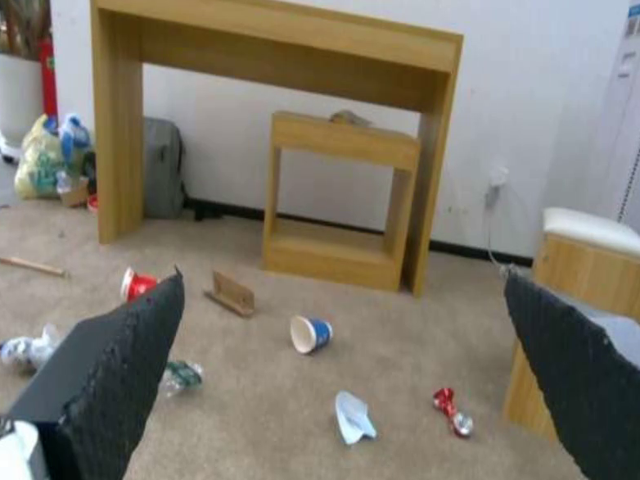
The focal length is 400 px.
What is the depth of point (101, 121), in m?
1.521
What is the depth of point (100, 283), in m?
1.346
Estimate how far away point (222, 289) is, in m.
1.361
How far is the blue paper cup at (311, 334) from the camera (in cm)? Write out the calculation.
True size ≈ 12.5 cm
Opposite edges: (290, 334), (331, 334)
Size in the image = 331 - 290 = 41 px
Distance = focal length · true size / size in the image = 400 · 12.5 / 41 = 122.0 cm
